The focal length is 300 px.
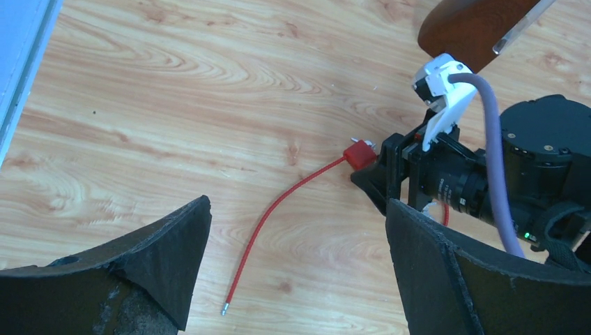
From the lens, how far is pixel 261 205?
1.263ft

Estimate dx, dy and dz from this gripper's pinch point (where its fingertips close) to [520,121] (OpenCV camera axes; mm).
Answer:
(158, -52, 64)

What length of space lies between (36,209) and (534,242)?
0.493 meters

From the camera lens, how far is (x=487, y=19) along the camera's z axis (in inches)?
14.97

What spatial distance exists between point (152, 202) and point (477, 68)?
0.490 metres

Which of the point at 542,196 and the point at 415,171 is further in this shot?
the point at 415,171

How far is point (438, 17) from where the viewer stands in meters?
0.434

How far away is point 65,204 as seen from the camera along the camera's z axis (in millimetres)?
342

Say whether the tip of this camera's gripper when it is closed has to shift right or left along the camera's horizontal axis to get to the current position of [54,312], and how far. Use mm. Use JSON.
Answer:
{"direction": "left", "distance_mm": 45}

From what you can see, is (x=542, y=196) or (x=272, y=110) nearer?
(x=542, y=196)

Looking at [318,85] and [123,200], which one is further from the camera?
[318,85]

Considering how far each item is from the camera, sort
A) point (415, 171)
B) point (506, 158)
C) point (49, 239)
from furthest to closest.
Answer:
point (49, 239) → point (415, 171) → point (506, 158)

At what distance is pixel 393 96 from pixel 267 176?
22.1 cm

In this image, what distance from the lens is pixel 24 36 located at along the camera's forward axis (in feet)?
1.175

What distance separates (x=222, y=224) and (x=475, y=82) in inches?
11.91

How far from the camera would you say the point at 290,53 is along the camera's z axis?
16.70 inches

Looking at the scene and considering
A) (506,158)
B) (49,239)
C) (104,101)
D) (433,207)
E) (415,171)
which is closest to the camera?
(506,158)

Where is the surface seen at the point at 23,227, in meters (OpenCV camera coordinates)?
(-0.308, 0.063, 0.331)

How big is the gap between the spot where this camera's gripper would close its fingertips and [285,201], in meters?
0.244

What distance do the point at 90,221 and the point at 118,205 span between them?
3.4 centimetres

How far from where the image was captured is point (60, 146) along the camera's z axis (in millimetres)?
350

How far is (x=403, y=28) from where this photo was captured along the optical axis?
0.468 metres

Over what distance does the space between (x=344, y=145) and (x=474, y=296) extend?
351 millimetres

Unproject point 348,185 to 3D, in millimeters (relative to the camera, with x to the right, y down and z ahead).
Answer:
(65, 21, 411)

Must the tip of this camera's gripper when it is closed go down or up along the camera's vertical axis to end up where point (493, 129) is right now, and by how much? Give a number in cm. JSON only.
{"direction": "up", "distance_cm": 4.6}

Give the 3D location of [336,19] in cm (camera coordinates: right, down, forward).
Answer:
(5.3, -22.4, 44.7)

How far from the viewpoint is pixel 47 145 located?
34.8 cm
